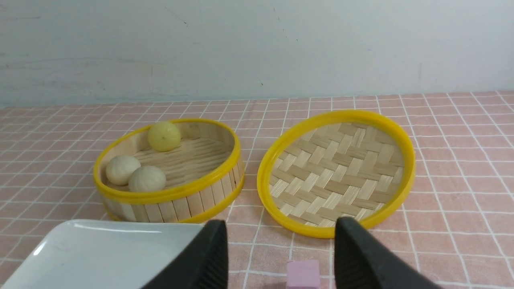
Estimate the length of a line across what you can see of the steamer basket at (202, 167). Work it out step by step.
Real size: about 22.3 cm
Edges: (93, 170), (243, 170)
Size in the image = 243 - 93 = 150 px
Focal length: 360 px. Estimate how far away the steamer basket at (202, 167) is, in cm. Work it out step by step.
Depth = focal length * real size / size in the image = 360 * 22.3 / 150 = 53.5 cm
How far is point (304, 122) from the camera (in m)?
0.594
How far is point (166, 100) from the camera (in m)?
0.914
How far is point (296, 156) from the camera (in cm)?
57.7
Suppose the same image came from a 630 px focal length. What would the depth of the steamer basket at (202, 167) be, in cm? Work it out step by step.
Depth = focal length * real size / size in the image = 630 * 22.3 / 150 = 93.7 cm
